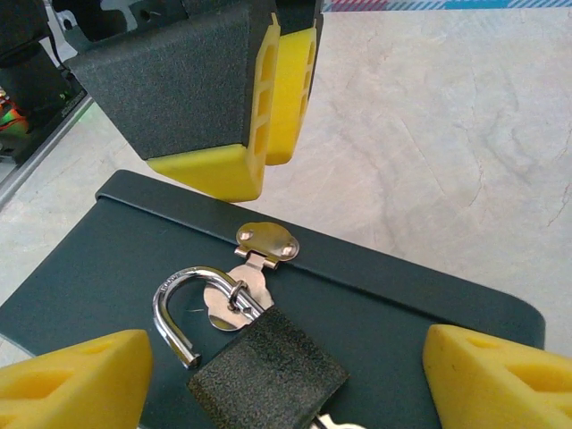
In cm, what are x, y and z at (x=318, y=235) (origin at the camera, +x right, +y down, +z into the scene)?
(1.2, 0.7, 11.9)

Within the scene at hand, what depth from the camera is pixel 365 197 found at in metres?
0.293

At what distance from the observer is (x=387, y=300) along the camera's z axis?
0.333 ft

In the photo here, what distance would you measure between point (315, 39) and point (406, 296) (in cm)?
11.8

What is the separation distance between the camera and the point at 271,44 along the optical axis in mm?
102

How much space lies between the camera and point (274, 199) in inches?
11.92

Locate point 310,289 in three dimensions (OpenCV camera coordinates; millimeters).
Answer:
(9, 22, 108)

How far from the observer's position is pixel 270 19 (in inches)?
3.85

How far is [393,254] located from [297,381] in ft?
0.627

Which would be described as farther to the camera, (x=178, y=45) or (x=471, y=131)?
(x=471, y=131)

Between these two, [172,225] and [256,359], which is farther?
[172,225]

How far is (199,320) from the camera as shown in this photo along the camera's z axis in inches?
4.15

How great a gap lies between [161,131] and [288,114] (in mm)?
75

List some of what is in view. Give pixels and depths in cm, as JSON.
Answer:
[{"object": "padlock", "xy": [268, 380], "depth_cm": 8.4}]

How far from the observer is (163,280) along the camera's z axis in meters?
0.116

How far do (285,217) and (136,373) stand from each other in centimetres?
21.1

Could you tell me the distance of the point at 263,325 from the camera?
0.094 meters

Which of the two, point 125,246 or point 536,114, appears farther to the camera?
point 536,114
